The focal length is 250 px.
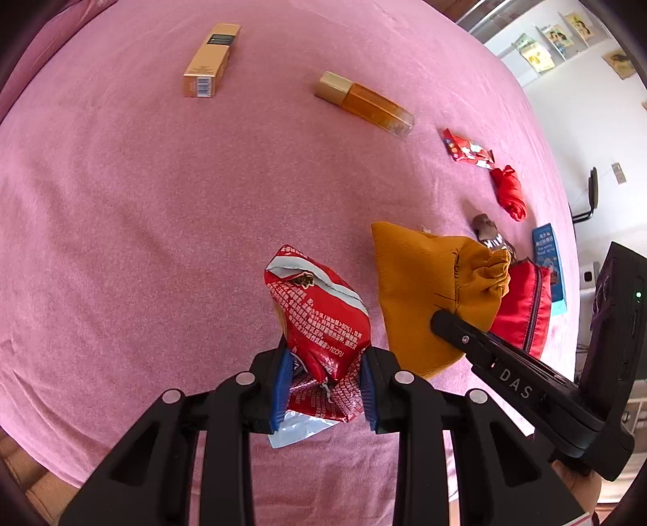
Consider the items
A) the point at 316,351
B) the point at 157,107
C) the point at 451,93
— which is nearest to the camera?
the point at 316,351

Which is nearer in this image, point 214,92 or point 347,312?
point 347,312

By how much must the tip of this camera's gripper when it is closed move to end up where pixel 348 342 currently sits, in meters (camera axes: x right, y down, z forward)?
(0.009, -0.007, -0.037)

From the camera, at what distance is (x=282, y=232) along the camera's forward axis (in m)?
0.196

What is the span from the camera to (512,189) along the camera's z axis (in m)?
0.290

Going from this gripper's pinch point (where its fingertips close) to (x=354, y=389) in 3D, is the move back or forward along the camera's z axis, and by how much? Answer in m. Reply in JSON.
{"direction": "back", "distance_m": 0.032}

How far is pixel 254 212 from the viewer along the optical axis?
192 mm

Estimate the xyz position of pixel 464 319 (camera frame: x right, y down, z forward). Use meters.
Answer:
(0.105, 0.037, 0.164)

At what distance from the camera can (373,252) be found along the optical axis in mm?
220

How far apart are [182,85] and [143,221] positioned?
169 millimetres

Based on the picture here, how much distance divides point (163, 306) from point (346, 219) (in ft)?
0.547

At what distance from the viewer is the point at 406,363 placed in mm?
171

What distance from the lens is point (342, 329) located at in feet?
0.305

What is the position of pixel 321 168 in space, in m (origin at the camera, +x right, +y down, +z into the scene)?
(-0.003, -0.095, 0.218)

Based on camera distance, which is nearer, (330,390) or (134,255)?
(330,390)

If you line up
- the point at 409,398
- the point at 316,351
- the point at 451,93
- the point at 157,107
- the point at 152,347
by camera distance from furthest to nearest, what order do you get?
the point at 451,93 → the point at 157,107 → the point at 152,347 → the point at 316,351 → the point at 409,398

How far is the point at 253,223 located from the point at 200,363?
11.4cm

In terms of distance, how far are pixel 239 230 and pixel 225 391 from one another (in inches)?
5.59

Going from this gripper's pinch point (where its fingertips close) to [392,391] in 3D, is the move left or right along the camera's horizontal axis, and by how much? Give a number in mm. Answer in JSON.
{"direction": "right", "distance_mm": 22}

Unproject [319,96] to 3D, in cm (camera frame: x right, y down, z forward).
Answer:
(-0.6, -19.9, 23.3)

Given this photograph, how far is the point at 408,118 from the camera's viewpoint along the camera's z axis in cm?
23.9

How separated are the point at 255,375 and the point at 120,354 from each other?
0.468 feet

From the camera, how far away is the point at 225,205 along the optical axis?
185 mm

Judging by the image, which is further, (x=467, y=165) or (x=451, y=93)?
(x=451, y=93)

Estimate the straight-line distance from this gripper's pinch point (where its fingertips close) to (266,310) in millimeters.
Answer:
66

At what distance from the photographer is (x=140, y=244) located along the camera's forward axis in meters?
0.155

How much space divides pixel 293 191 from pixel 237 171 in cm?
5.2
